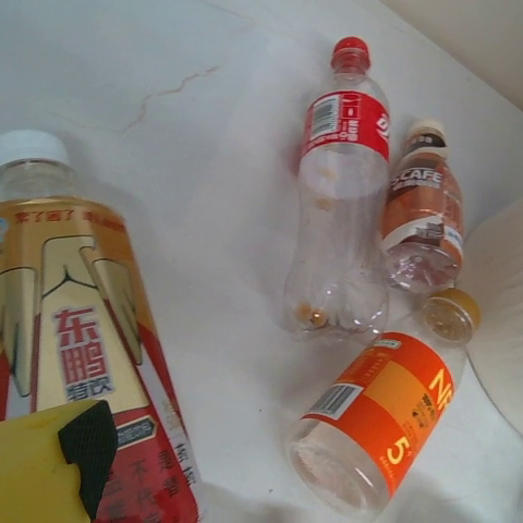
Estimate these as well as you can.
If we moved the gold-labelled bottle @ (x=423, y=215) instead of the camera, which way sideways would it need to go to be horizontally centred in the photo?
Left.
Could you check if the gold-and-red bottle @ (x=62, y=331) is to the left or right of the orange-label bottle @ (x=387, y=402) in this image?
Left.
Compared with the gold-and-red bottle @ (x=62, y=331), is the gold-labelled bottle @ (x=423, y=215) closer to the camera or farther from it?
Farther.
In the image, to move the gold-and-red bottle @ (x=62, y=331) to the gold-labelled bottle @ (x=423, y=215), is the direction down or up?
Up.
